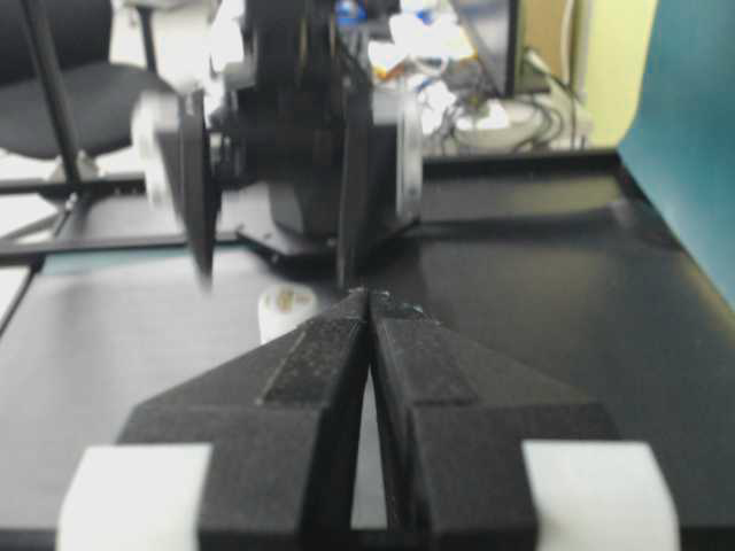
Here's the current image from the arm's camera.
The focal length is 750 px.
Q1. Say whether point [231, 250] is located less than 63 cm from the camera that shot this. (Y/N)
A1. N

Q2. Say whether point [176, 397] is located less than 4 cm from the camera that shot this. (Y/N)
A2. N

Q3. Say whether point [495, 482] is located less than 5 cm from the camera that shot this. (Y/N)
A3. N

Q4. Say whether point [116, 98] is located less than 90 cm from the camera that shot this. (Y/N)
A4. N

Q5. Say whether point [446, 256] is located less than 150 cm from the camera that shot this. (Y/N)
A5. Y

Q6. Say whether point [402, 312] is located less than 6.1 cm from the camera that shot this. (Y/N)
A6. N

